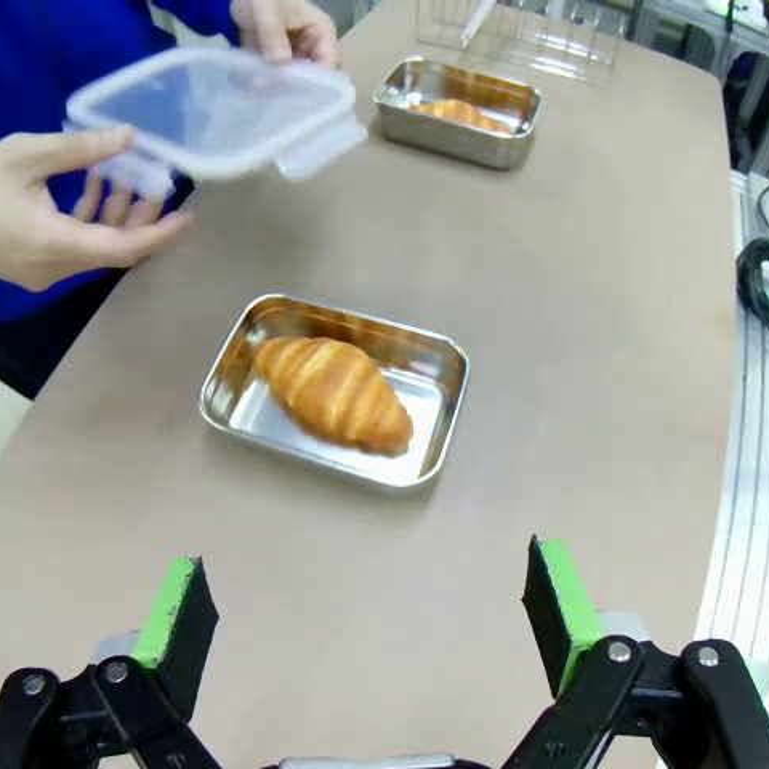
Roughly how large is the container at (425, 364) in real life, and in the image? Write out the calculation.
Real span ≈ 19.1 cm
Opposite edges: (223, 346), (453, 427)
Span in pixels = √((453 − 223)² + (427 − 346)²) = 244 px
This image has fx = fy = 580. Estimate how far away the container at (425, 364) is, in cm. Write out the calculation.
Depth = focal length × real span / span in pixels = 580 × 19.1 / 244 = 45.4 cm
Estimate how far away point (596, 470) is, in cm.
44.2
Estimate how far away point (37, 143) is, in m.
0.284
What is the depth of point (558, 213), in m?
0.582
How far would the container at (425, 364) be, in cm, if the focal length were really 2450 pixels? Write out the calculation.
Depth = focal length × real span / span in pixels = 2450 × 19.1 / 244 = 191.8 cm
